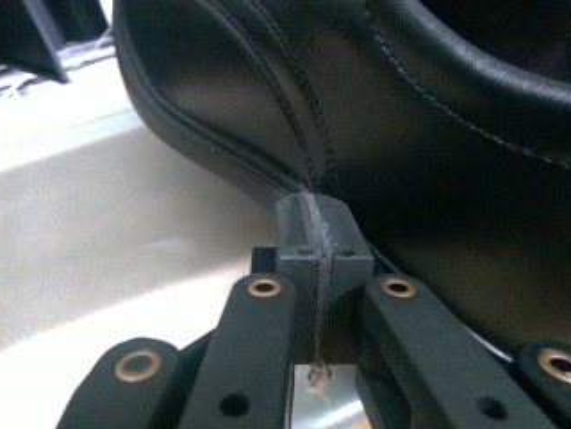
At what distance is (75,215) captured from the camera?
215 mm

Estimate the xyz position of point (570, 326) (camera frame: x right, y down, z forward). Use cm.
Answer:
(6.3, 2.5, 8.7)

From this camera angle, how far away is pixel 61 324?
0.552 ft

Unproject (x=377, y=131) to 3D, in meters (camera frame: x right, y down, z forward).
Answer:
(0.023, -0.021, 0.099)

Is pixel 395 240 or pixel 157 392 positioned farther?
pixel 395 240

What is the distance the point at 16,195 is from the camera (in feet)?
0.752

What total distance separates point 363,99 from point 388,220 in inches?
1.22

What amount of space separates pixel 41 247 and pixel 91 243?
2.7 centimetres

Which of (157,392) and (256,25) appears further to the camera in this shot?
(256,25)

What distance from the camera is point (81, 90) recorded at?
0.310m

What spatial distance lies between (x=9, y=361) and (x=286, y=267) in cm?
15.0

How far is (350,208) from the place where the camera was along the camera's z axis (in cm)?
10.2

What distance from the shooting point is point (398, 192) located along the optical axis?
0.098 metres

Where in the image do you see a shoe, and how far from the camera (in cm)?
[473,179], 9.5 cm

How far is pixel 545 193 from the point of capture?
0.088 m

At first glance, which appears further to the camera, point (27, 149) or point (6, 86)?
point (6, 86)

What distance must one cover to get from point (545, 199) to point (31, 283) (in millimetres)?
210

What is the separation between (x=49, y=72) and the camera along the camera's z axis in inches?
63.16
